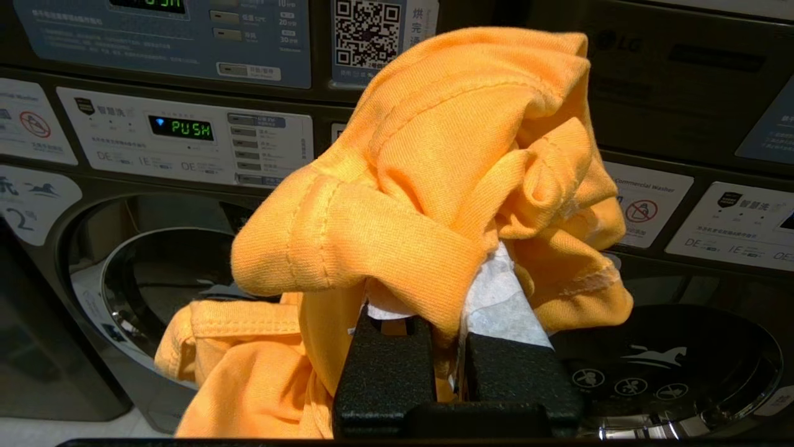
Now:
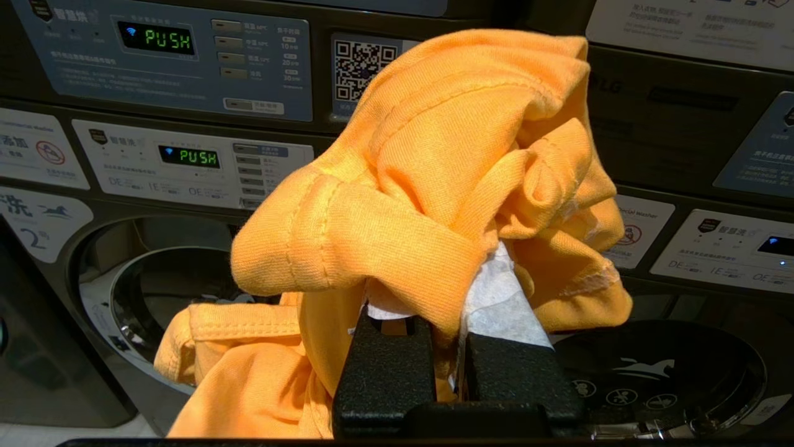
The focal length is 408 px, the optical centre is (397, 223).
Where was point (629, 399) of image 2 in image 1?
[639, 389]
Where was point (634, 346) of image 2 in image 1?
[645, 332]
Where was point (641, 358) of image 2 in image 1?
[651, 345]
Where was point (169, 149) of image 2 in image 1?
[159, 119]
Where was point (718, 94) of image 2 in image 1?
[745, 52]
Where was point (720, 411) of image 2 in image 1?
[734, 401]
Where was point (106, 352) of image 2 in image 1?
[101, 345]
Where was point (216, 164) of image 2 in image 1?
[209, 136]
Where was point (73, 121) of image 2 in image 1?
[58, 90]
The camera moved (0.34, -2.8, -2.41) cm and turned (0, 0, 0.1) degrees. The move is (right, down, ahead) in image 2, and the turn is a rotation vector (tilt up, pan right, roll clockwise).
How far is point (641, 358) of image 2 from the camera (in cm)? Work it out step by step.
Same point in image 1: (651, 345)
Lens distortion: small
Without the rotation = (651, 345) rotated by (0, 0, -0.1) degrees = (651, 345)
Disparity in y = 345 − 358 = -13 px
Pixels from centre = 345 − 223 = 122 px
Depth = (focal length × move down − pixels from centre × move ahead) ÷ disparity = (408 × (-2.8) − 122 × (-2.41)) ÷ (-13) = (-1142.4 − (-294.02)) ÷ (-13) = -848.38 ÷ (-13) = 65.3 cm
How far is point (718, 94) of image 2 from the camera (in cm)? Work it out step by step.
Same point in image 1: (745, 52)
Lens distortion: small
Without the rotation = (745, 52) rotated by (0, 0, -0.1) degrees = (745, 51)
Disparity in y = 51 − 94 = -43 px
Pixels from centre = 51 − 223 = -172 px
Depth = (focal length × move down − pixels from centre × move ahead) ÷ disparity = (408 × (-2.8) − (-172) × (-2.41)) ÷ (-43) = (-1142.4 − 414.52) ÷ (-43) = -1556.92 ÷ (-43) = 36.2 cm
